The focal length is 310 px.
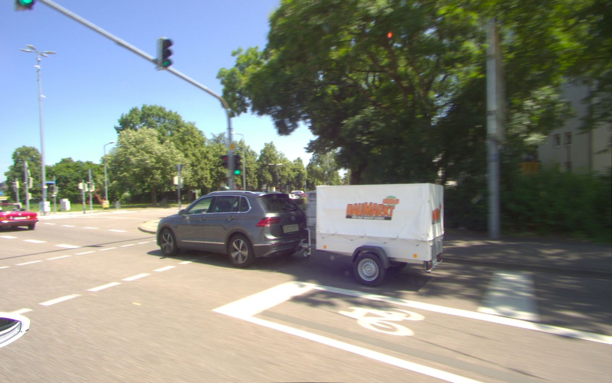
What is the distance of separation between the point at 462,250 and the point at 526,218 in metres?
3.09

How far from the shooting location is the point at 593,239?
27.4ft

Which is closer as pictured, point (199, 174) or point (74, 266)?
point (74, 266)

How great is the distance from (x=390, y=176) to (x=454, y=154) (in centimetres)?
238

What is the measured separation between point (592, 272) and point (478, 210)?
158 inches

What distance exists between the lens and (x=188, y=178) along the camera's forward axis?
4983cm

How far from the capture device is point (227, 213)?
23.3 ft

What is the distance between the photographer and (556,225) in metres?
8.71

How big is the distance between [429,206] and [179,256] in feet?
20.5

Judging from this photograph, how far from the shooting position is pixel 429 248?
4.89 m

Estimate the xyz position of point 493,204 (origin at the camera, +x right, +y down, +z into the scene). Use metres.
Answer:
(5.47, 0.21, 9.17)

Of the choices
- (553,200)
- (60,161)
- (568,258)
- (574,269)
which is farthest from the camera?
(60,161)

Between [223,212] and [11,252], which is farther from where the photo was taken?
[11,252]

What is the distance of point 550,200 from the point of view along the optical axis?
8746 mm

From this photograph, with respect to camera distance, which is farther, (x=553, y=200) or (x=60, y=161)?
(x=60, y=161)

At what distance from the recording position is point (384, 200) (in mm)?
5341

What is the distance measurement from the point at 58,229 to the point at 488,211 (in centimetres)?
1969

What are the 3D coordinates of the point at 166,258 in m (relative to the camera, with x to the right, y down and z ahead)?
(-3.55, 1.48, 7.91)

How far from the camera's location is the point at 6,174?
78866 millimetres

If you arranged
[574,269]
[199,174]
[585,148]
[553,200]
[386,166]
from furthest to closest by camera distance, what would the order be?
[199,174], [585,148], [386,166], [553,200], [574,269]

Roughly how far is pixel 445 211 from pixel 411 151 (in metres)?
6.99

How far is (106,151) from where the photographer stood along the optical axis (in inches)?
1656

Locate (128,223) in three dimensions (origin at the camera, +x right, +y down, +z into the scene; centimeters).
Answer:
(-1103, 157, 1940)
